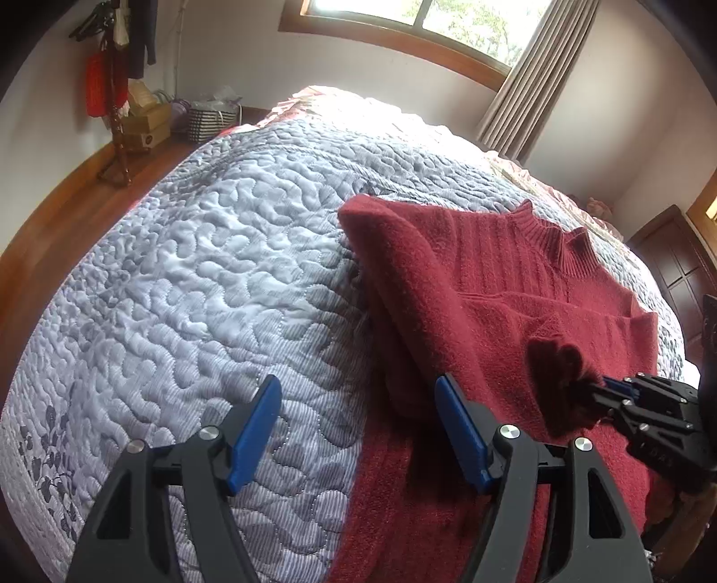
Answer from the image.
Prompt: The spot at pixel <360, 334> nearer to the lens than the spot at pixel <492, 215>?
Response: yes

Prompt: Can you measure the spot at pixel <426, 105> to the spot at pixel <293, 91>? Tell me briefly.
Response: About 86.9 centimetres, straight-line.

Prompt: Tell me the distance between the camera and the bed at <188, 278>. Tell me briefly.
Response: 18.0 centimetres or so.

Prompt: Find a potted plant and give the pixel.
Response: There isn't a potted plant in this view.

